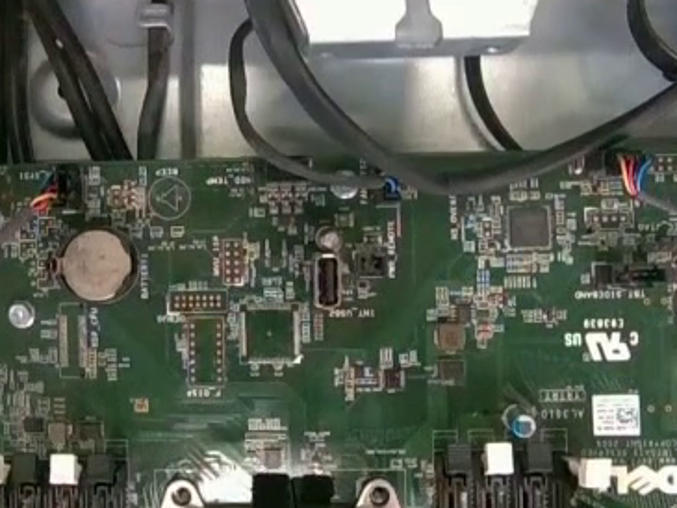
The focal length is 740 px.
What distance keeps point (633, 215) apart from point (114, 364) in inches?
6.03

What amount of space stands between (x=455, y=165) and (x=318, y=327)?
6.0 centimetres

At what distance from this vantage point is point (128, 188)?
208 millimetres

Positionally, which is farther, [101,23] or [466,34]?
[101,23]

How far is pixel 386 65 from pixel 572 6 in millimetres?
59

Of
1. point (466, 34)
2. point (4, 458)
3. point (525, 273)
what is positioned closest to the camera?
point (466, 34)

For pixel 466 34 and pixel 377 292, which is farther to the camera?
pixel 377 292

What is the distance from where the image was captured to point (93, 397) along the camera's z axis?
0.207 m

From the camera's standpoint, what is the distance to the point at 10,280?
20.6 centimetres

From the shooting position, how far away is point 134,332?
0.208 m

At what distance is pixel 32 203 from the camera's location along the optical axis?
186 mm

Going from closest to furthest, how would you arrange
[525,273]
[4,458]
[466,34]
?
[466,34], [4,458], [525,273]

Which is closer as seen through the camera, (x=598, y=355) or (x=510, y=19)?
(x=510, y=19)

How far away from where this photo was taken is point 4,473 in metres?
0.193

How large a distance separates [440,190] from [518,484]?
83 mm

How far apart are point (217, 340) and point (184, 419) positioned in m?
0.025

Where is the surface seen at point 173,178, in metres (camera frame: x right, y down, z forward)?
(-0.048, -0.022, 0.209)

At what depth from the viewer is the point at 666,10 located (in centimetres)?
23.2

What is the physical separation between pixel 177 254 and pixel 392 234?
0.062 m

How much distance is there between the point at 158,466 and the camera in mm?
208

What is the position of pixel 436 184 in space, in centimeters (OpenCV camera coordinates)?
(2.5, -1.8, 19.5)

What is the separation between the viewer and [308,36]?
0.425ft

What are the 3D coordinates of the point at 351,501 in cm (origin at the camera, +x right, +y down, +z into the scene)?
(0.3, 6.9, 21.0)
